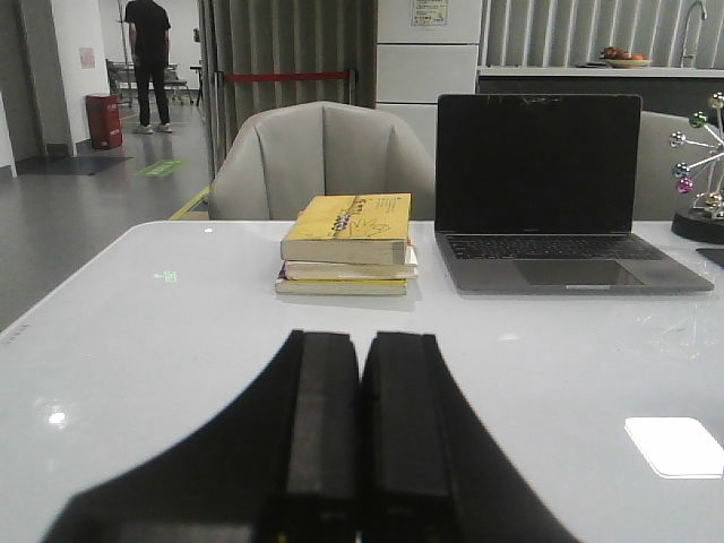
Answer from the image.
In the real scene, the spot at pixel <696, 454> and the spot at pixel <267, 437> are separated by 16.7in, point to point.
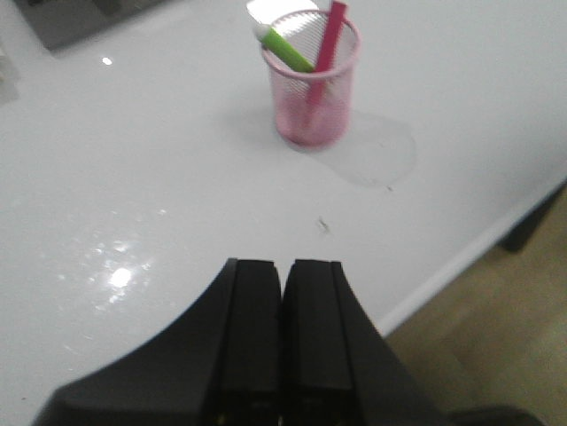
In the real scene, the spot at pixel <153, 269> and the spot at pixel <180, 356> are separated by 12.9in, point to point.
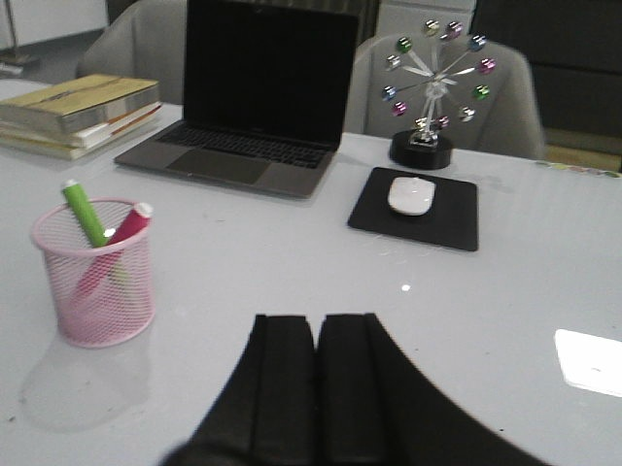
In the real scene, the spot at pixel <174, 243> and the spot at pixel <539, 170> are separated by 24.3in, point to point.
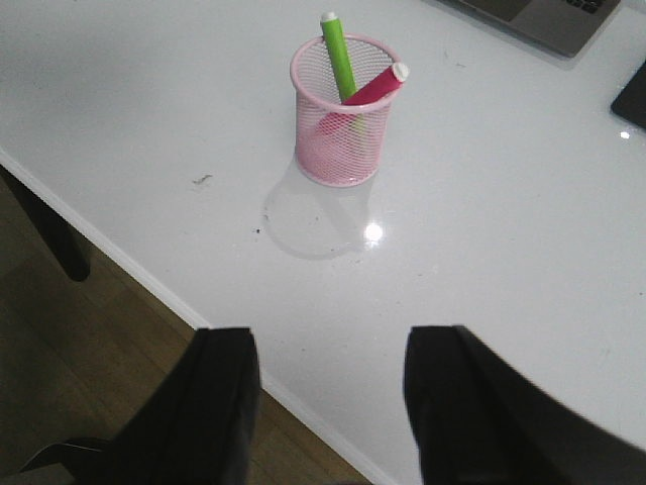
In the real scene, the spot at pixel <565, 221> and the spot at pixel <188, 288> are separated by 13.0in, point to point.
